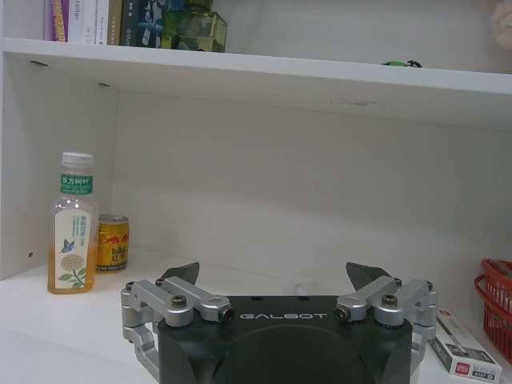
viewer distance to the bottle seen at x=74, y=250 = 443 mm.
the bottle seen at x=74, y=250 overall length = 201 mm.
